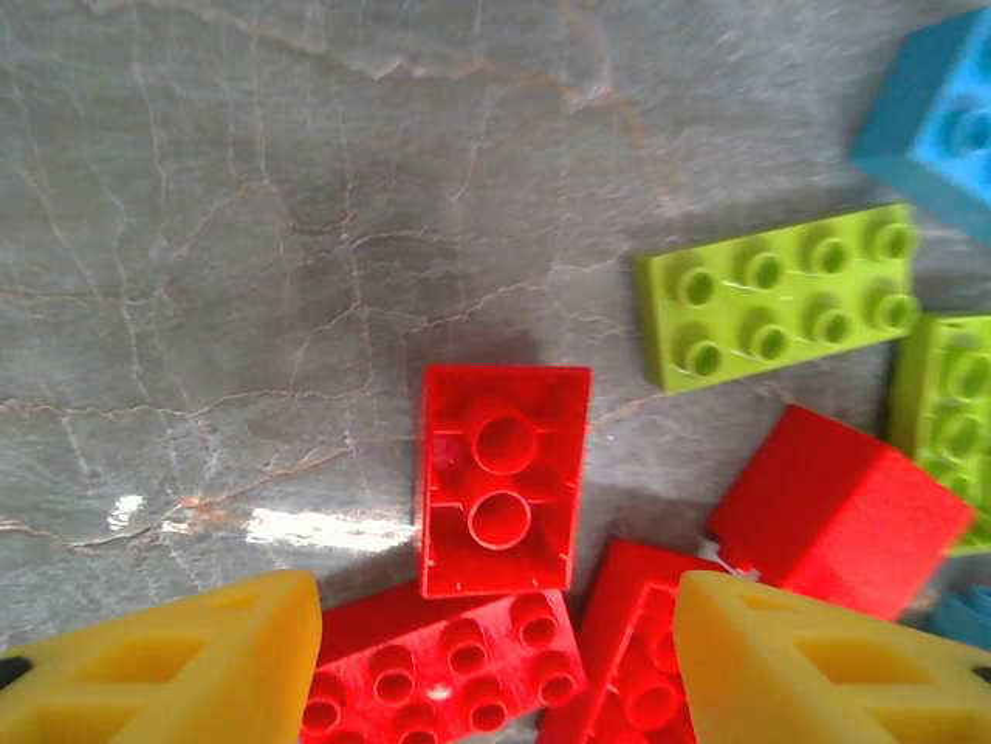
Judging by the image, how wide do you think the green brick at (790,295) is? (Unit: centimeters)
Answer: approximately 3.1 cm
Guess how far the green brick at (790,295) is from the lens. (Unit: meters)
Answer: approximately 0.137 m
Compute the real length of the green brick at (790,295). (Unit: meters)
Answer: approximately 0.066 m
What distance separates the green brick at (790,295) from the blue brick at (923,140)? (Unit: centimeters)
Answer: approximately 3.9 cm
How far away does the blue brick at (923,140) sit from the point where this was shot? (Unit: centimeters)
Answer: approximately 12.5 cm
